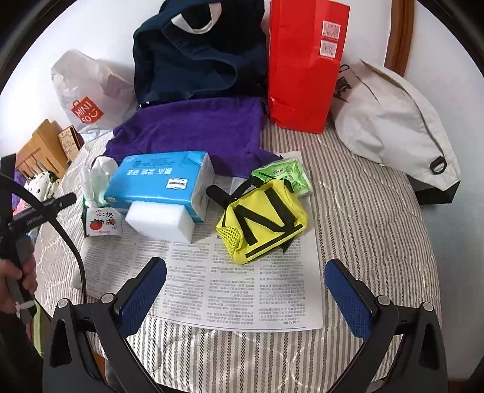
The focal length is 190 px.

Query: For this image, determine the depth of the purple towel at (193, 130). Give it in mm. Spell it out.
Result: three hundred sixty millimetres
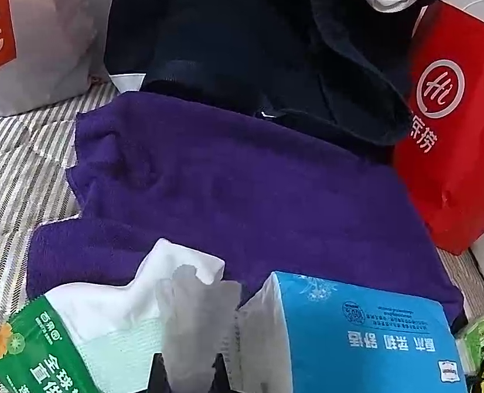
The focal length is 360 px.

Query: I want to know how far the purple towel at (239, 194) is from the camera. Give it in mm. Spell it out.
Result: three hundred twenty-three millimetres
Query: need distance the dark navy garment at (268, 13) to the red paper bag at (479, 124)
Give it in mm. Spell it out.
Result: two hundred sixty-seven millimetres
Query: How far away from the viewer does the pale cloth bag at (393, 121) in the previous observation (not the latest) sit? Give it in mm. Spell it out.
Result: two hundred three millimetres
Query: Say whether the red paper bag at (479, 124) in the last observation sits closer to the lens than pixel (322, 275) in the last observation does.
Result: no
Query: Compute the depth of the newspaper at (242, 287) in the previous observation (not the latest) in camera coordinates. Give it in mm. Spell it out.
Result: one hundred ninety-seven millimetres
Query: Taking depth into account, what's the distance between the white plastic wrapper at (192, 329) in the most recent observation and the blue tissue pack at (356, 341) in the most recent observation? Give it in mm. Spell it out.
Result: one hundred twenty millimetres
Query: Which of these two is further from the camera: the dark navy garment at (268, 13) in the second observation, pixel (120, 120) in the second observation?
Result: the dark navy garment at (268, 13) in the second observation
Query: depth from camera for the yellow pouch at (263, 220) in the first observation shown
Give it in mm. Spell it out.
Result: two hundred nineteen millimetres
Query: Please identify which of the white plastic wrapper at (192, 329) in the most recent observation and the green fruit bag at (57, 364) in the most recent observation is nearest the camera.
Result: the white plastic wrapper
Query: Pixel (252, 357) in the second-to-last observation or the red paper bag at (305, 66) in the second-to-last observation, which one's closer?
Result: pixel (252, 357) in the second-to-last observation
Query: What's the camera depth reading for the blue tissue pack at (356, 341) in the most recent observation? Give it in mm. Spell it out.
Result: one hundred eighty-one millimetres
